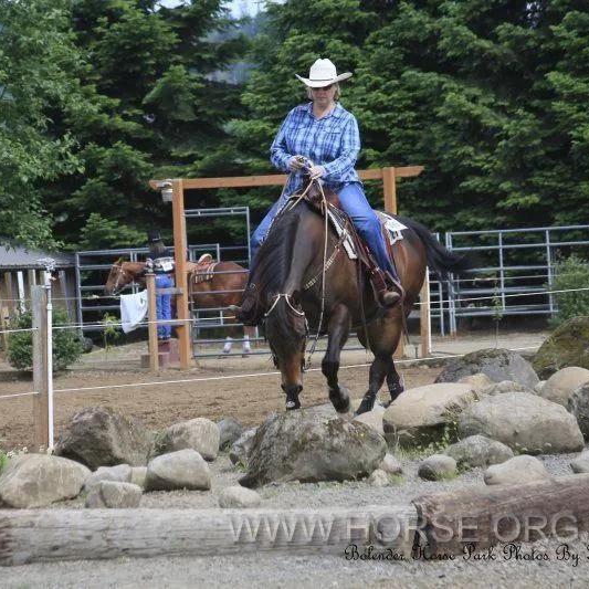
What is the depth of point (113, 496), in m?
11.680
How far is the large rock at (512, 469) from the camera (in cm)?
1189.1
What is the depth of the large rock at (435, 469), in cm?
1332.8
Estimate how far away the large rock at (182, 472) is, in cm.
1339.1
